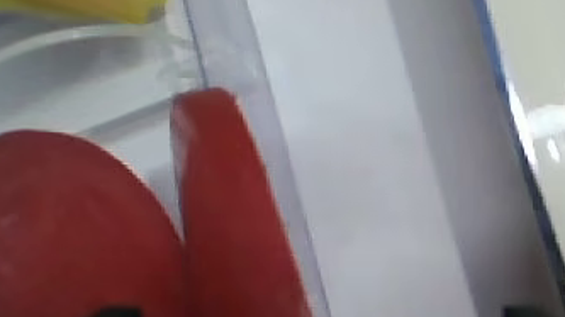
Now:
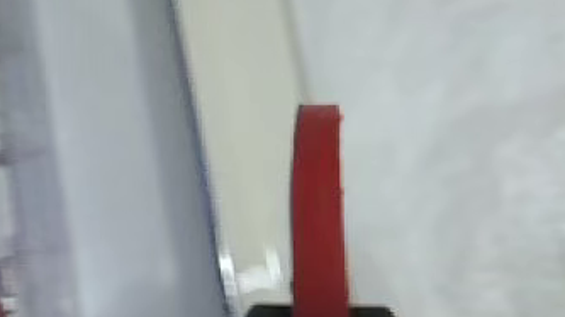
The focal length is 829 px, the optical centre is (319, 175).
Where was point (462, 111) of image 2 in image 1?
out of view
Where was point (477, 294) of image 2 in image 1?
out of view
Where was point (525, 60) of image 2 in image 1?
out of view
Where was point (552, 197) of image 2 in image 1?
out of view
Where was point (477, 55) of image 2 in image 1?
out of view
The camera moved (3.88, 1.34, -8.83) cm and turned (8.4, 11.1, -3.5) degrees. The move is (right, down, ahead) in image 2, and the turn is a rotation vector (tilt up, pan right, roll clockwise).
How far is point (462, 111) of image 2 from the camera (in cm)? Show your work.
In image 1: out of view, so can't triangulate
Estimated depth ≈ 25.3 cm
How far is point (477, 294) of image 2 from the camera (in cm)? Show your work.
In image 1: out of view, so can't triangulate
Estimated depth ≈ 24.3 cm
